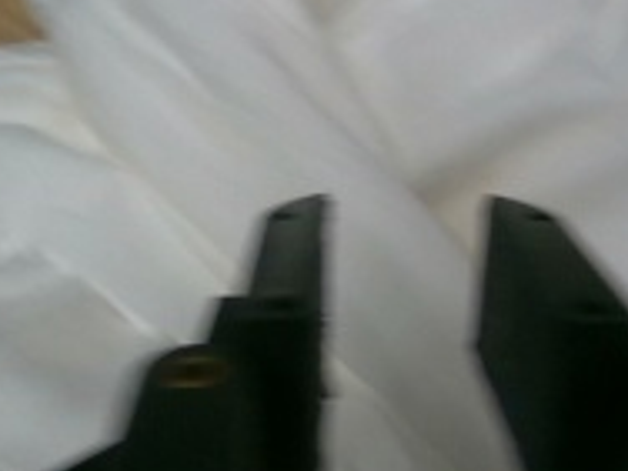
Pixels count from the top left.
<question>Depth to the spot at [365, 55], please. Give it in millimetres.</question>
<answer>225 millimetres.</answer>
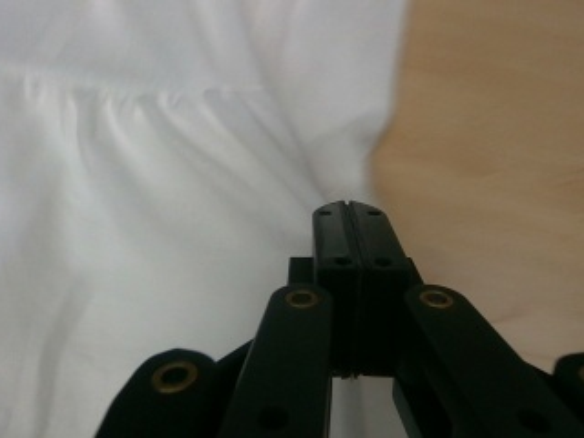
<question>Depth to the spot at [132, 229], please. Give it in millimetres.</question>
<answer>166 millimetres.</answer>
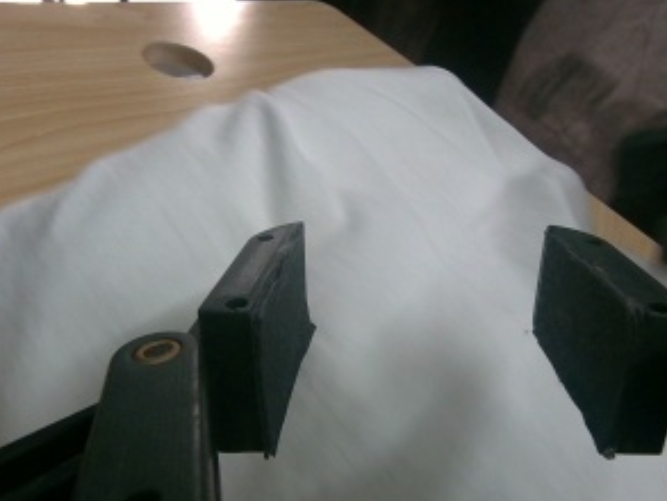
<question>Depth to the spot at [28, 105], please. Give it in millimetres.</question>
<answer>286 millimetres.</answer>
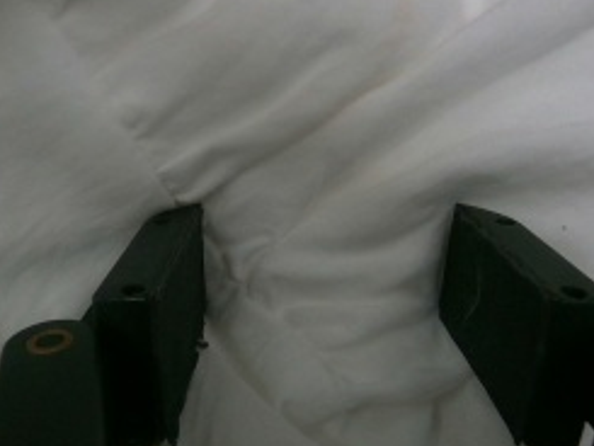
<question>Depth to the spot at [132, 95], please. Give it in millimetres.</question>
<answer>109 millimetres.</answer>
